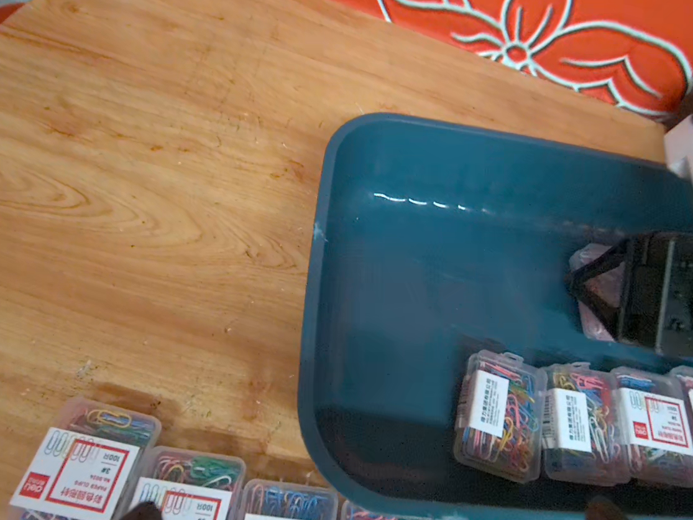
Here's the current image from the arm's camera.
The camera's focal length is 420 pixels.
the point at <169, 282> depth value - 30.1 centimeters
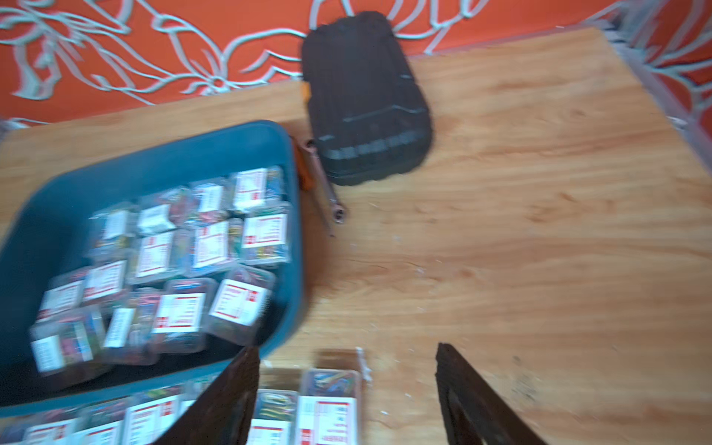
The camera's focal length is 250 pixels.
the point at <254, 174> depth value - 32.6 centimeters
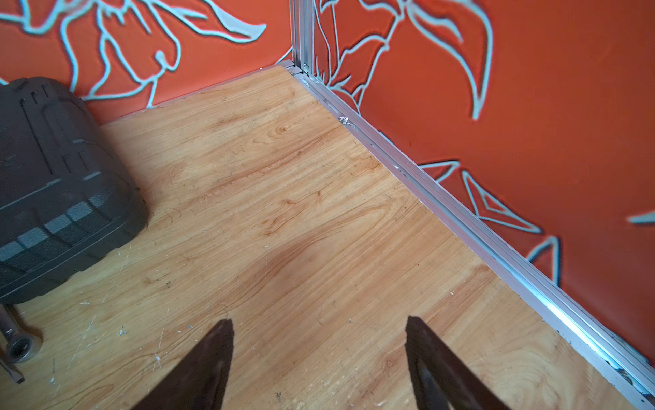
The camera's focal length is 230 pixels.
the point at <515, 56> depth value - 22.6 centimeters
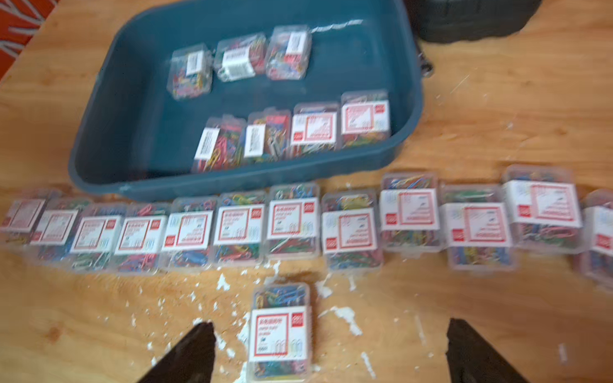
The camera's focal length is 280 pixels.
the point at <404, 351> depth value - 22.9 centimeters
